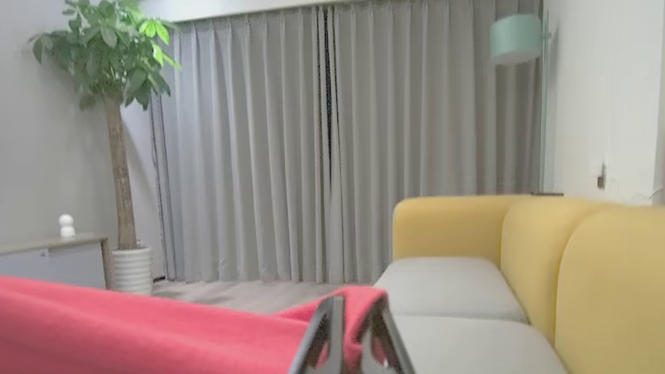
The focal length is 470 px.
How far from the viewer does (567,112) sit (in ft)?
8.185

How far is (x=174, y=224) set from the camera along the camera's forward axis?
12.665 feet

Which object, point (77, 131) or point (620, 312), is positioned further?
point (77, 131)

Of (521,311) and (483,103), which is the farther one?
(483,103)

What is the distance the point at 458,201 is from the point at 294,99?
1629 millimetres

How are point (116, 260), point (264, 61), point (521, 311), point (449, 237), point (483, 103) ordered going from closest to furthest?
point (521, 311), point (449, 237), point (116, 260), point (483, 103), point (264, 61)

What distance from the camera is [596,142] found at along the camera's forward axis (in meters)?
1.954

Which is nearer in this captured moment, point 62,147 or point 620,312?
point 620,312

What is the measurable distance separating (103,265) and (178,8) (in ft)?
6.769

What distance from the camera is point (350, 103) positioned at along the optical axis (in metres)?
3.541

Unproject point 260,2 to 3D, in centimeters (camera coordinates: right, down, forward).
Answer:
(-50.8, -130.4, 363.6)

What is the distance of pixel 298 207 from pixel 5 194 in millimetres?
1850

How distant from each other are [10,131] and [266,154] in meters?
1.627

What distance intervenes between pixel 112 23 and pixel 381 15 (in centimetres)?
173.6

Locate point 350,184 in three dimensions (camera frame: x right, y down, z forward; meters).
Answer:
(0.133, -0.016, 3.536)

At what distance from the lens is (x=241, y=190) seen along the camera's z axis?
3.743m

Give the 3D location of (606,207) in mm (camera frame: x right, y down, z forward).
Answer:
(754, 55, 1262)

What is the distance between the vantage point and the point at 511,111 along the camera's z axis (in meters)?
3.275

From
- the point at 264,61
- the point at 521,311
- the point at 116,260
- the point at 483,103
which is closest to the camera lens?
the point at 521,311

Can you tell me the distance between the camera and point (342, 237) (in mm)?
3537

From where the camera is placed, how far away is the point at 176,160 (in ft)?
12.690

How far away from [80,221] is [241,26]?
1.824m

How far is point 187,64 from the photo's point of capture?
384.3cm
